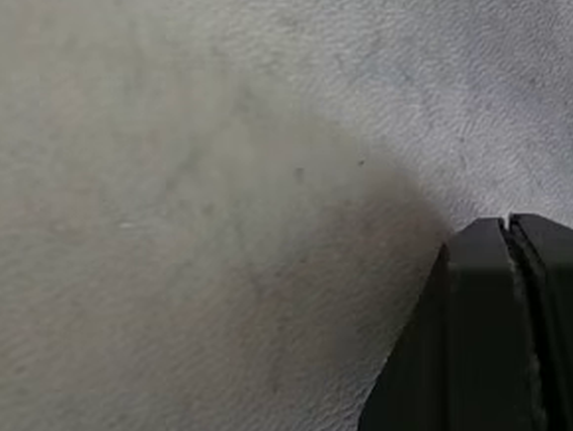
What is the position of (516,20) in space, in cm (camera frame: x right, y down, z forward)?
(3.8, -3.2, 12.4)

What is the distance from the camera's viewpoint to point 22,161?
79 mm

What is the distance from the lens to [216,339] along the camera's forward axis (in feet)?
0.281

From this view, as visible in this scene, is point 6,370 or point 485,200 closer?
point 6,370

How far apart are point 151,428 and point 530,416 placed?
39 mm

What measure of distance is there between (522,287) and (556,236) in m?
0.013

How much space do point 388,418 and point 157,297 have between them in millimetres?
29

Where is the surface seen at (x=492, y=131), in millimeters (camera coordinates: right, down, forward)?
(32, -13, 116)

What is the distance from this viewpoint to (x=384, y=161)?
10.2 centimetres

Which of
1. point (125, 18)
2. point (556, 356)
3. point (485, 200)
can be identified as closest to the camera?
point (556, 356)

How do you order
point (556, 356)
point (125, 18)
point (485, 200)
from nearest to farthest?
point (556, 356), point (125, 18), point (485, 200)

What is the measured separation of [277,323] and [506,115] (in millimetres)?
54

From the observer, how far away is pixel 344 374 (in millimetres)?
93

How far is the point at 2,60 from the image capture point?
79 mm

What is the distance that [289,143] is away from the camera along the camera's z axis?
94 millimetres

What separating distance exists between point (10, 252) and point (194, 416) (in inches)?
0.96

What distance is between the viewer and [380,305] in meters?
0.098

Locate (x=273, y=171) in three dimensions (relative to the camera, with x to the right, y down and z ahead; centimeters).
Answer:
(-0.1, -0.5, 9.3)

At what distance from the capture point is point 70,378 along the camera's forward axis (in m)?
0.078

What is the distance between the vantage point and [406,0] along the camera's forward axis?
109 millimetres

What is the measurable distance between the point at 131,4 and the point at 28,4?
11mm

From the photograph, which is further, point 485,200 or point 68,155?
point 485,200

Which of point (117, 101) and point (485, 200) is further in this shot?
point (485, 200)
